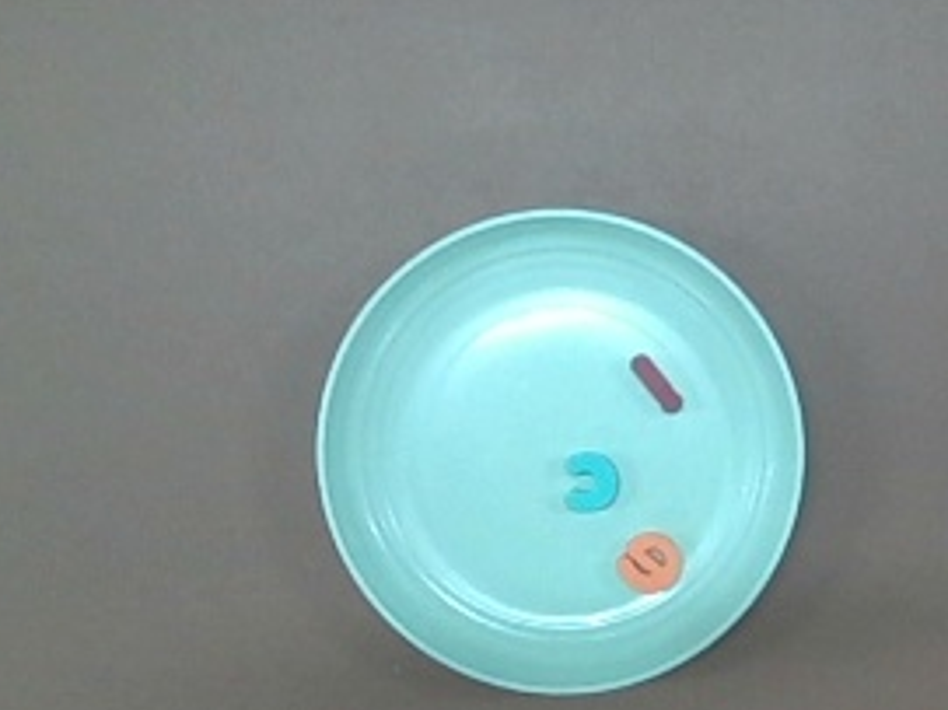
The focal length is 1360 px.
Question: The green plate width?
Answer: 0.196 m

